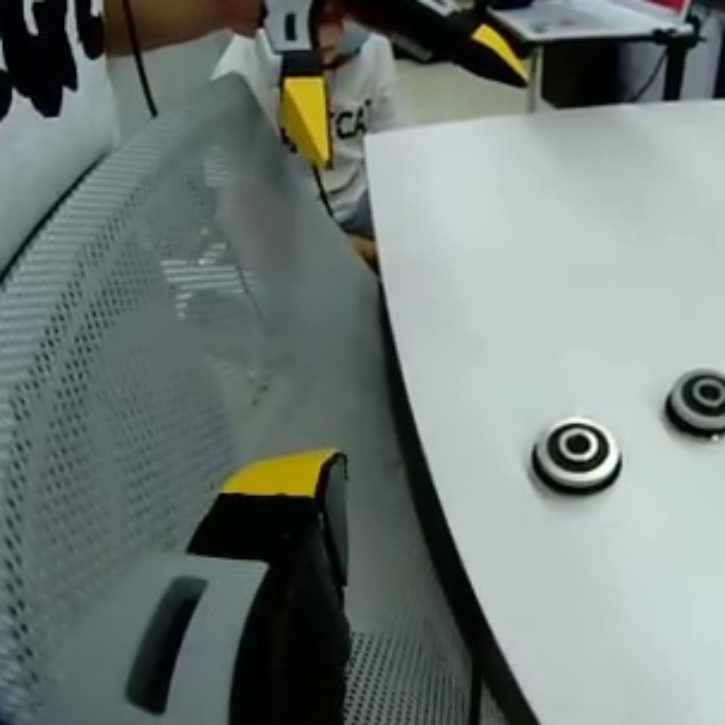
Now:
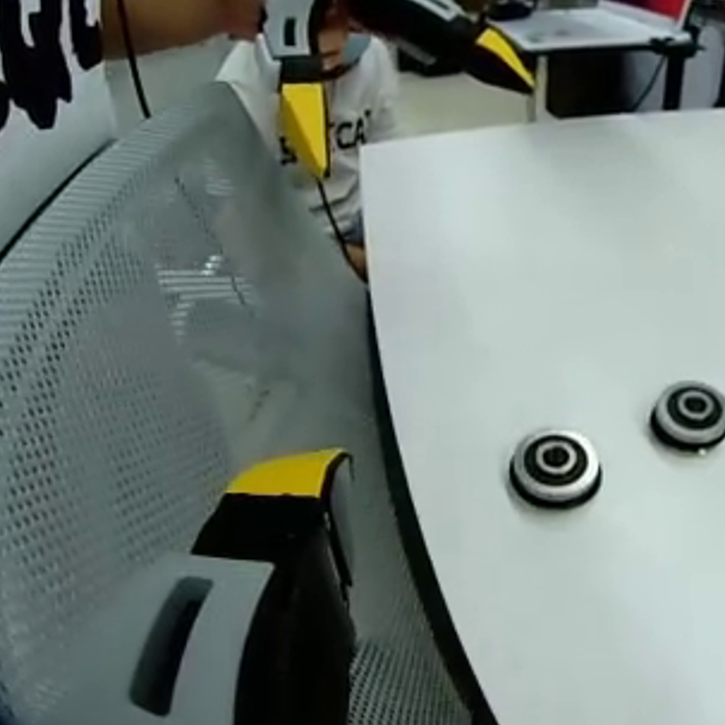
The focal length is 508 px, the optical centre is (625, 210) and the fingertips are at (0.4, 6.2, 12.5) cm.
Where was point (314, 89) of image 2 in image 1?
[316, 82]
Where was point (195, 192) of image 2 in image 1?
[199, 186]
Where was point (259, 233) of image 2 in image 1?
[263, 223]
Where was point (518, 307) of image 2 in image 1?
[528, 297]
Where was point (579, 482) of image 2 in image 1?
[600, 469]
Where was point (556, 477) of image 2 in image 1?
[578, 464]
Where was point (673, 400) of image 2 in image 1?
[688, 388]
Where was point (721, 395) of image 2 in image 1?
out of view
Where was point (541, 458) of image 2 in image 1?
[564, 445]
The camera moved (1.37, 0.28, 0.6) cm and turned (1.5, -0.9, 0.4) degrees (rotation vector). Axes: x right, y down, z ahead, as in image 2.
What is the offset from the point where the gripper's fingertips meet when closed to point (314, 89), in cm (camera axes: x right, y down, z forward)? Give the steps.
Match in image 1: (316, 82)
Lens distortion: too large to triangulate
Depth by eye ≈ 23.1 cm
Right of the camera ≈ -16.7 cm
Down from the camera ≈ -6.5 cm
From the fingertips = (right, down, depth) - fingertips = (-16.7, -6.5, 23.1) - (0.4, 6.2, 12.5) = (-17.1, -12.7, 10.6) cm
Is that point where the fingertips would close? no
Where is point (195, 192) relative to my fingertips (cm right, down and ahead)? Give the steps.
Match in image 1: (199, 186)
Lens distortion: too large to triangulate
Depth by eye ≈ 18.9 cm
Right of the camera ≈ -21.9 cm
Down from the camera ≈ -0.9 cm
From the fingertips = (right, down, depth) - fingertips = (-21.9, -0.9, 18.9) - (0.4, 6.2, 12.5) = (-22.3, -7.1, 6.4) cm
Is that point where the fingertips would close? no
